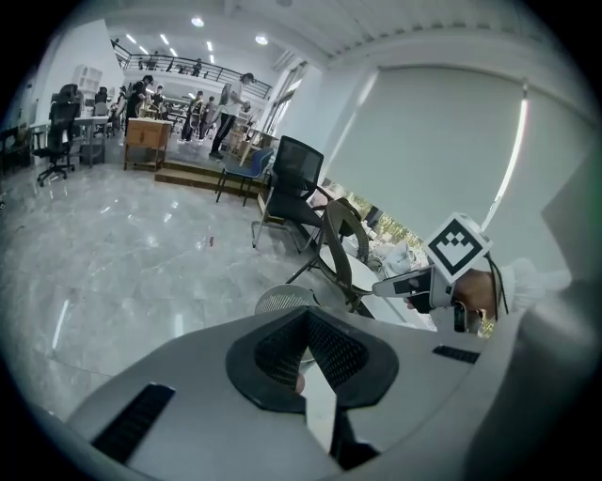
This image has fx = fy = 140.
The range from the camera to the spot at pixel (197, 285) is 0.69m.
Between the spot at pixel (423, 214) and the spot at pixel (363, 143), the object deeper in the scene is the spot at pixel (363, 143).
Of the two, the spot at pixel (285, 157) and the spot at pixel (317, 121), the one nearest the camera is the spot at pixel (285, 157).
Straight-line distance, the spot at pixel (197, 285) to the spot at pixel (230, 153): 3.71m.
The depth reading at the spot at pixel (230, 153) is 3.12m.
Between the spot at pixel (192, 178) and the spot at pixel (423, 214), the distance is 2.61m.
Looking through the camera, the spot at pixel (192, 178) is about 1.57m away.
